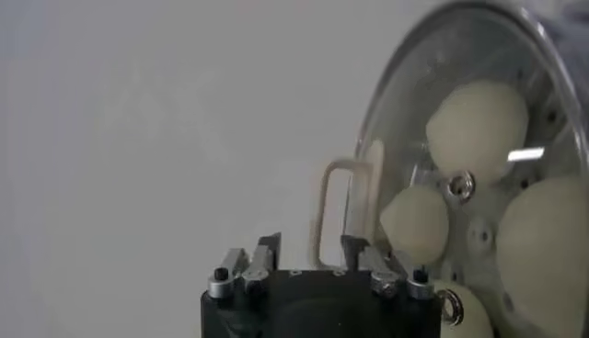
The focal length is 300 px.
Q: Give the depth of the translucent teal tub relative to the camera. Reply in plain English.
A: The camera can't see the translucent teal tub from here.
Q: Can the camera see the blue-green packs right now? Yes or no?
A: No.
Q: distance from camera to the surface at <73, 218>? Reply in plain English.
A: Looks like 46.6cm.
Q: Do you see a cream loop handle anywhere? Yes or no?
A: Yes.
